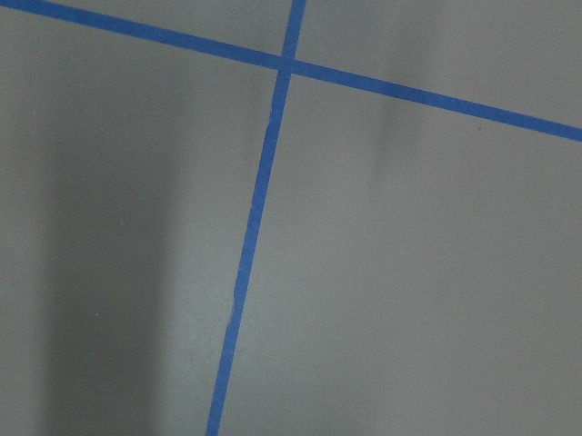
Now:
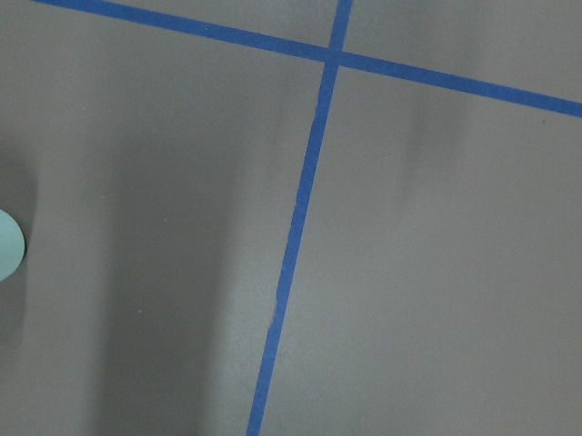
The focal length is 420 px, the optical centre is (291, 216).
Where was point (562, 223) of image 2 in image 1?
[497, 222]
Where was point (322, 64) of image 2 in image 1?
[275, 71]
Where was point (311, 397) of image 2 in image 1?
[268, 390]
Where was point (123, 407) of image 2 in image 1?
[82, 408]
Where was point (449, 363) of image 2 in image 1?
[396, 353]
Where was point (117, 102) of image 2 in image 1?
[70, 106]
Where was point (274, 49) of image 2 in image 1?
[228, 56]
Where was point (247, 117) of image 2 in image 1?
[203, 122]
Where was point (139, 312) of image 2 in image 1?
[97, 314]
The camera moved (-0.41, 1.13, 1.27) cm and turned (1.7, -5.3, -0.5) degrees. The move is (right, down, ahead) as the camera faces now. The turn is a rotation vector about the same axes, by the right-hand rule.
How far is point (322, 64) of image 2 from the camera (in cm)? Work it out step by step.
Match in image 1: (275, 71)
Lens distortion: small
With the camera's turn undone = (275, 71) rotated by (-1.7, 5.3, 0.5) degrees = (315, 85)
Parallax in y = 85 − 64 = 21 px
Pixels from centre = 85 − 216 = -131 px
Depth = (focal length × move down − pixels from centre × move ahead) ÷ parallax = (420 × 1.13 − (-131) × 1.27) ÷ 21 = (474.6 − (-166.37)) ÷ 21 = 640.97 ÷ 21 = 30.5 cm
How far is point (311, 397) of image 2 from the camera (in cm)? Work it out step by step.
Match in image 1: (268, 390)
Lens distortion: small
With the camera's turn undone = (268, 390) rotated by (-1.7, 5.3, 0.5) degrees = (305, 405)
Parallax in y = 405 − 397 = 8 px, too small to triangulate
Estimated depth ≈ 33.3 cm
